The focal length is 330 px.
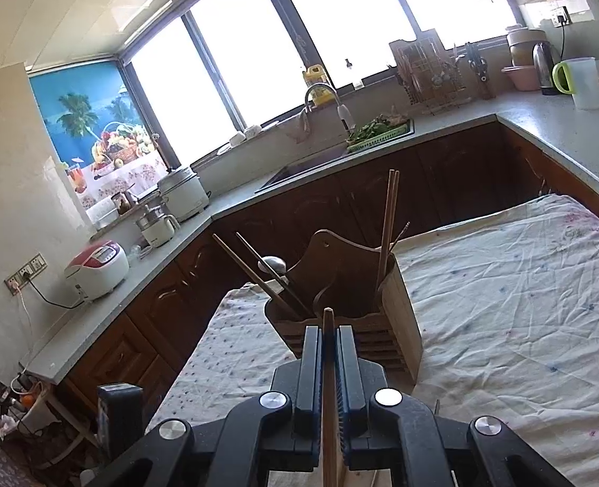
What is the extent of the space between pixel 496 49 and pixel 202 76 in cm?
188.4

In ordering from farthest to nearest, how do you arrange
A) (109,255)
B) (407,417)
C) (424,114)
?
(424,114), (109,255), (407,417)

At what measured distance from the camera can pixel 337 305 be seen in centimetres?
34.7

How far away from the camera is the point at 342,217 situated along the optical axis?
4.741ft

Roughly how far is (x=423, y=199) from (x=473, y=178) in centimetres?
23.4

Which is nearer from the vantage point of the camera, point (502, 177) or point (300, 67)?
point (502, 177)

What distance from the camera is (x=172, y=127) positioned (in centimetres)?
232.7

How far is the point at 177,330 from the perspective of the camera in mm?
1299

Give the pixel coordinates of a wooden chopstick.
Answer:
[329, 417]

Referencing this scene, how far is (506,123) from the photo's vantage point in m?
0.893

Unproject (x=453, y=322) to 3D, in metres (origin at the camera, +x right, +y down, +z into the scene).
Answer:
(0.200, 0.103, 0.385)

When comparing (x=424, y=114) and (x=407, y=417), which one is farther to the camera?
(x=424, y=114)

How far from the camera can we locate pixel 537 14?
3.386 ft

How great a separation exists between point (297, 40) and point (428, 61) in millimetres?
870

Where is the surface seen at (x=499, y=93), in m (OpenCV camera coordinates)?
(0.972, -0.756, 1.270)

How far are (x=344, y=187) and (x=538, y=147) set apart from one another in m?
0.828

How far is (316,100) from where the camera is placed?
67.37 inches

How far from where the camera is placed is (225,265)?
167.5cm

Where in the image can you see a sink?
(312, 162)

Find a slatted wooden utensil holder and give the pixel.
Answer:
(360, 306)
